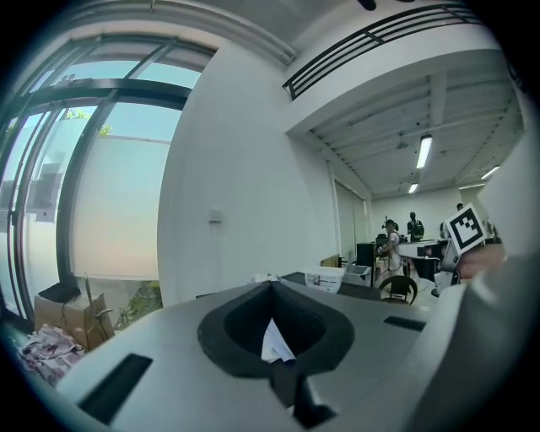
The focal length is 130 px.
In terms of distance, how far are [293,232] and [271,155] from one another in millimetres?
873

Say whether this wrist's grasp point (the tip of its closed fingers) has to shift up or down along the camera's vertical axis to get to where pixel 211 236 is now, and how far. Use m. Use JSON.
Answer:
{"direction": "down", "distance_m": 0.073}

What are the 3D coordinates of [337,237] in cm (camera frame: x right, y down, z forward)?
(123.6, 33.6, 209.6)

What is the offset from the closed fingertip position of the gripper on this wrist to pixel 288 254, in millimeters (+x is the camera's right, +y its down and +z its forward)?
(204, 318, 1178)

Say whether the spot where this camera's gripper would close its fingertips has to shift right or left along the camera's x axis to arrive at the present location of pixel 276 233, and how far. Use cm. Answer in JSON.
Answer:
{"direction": "right", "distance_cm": 7.5}

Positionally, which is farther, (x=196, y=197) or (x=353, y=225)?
(x=353, y=225)

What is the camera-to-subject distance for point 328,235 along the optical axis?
6.275 feet

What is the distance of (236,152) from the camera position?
1.037 meters

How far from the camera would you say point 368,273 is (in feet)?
4.776

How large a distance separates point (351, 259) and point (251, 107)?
3872 millimetres

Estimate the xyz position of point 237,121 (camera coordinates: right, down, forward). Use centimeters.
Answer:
(-30.1, -97.7, 107.2)

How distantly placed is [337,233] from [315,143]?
1588 millimetres

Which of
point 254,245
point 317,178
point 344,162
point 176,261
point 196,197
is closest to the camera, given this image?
point 176,261

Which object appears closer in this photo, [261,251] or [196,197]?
[196,197]

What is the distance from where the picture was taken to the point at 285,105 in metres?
1.648

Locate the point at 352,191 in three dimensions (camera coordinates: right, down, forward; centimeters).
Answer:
(268.0, -85.2, 356.9)

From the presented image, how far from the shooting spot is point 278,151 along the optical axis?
1.375m

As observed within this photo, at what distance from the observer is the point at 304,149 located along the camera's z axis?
1753 mm

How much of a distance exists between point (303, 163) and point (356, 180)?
262.7 centimetres

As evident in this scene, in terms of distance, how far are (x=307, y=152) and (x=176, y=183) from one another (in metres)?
1.821

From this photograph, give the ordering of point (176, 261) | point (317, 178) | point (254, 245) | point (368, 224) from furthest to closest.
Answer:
point (368, 224) → point (317, 178) → point (254, 245) → point (176, 261)

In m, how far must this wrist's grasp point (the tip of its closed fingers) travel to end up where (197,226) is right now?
0.837

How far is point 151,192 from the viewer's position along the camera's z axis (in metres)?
0.848

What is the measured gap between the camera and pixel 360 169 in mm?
2837

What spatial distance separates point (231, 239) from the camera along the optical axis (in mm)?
938

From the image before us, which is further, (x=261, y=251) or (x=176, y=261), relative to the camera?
(x=261, y=251)

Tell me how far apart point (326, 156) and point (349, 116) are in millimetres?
877
